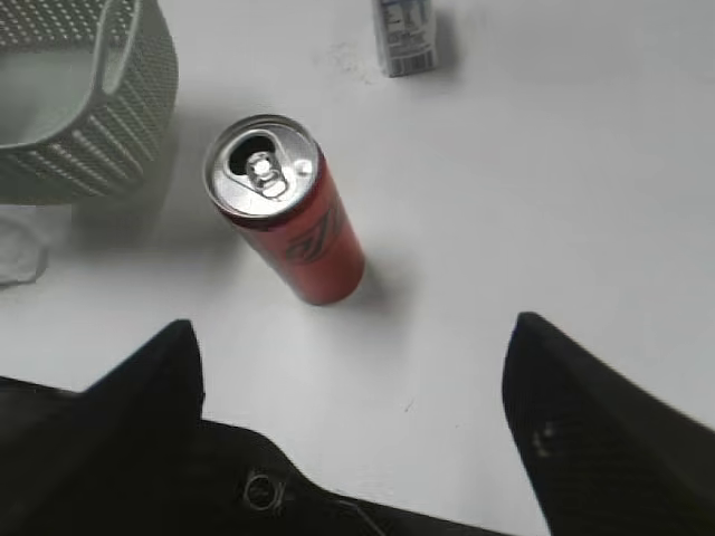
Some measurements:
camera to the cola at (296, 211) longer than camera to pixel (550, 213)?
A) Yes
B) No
B

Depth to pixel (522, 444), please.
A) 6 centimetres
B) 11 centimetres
B

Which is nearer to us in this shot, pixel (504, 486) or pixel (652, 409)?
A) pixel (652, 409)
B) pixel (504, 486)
A

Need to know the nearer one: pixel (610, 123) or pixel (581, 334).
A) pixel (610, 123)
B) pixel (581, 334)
B

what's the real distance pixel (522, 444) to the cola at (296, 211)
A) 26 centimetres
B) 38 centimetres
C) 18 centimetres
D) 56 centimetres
C

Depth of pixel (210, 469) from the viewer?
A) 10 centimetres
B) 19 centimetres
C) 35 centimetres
C

